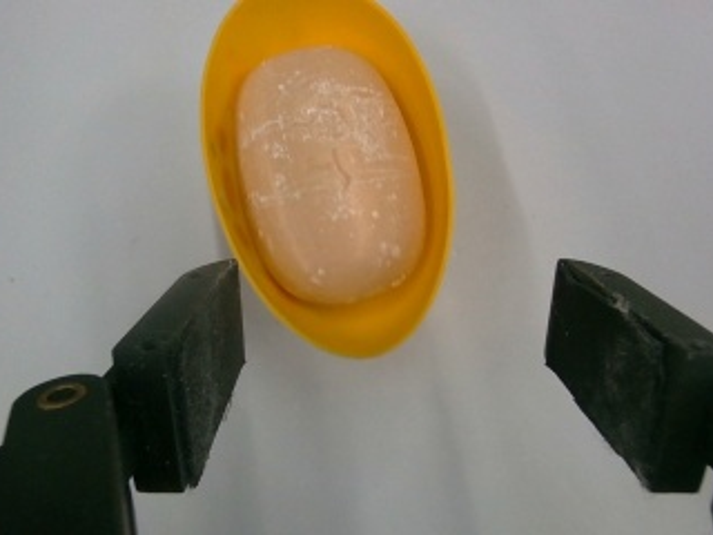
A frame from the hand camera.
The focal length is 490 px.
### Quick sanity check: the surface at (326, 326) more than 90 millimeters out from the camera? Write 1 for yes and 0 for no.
1

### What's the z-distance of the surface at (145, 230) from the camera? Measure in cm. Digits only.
20

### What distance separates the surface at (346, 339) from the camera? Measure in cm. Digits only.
14

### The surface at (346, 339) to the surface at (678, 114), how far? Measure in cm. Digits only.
17

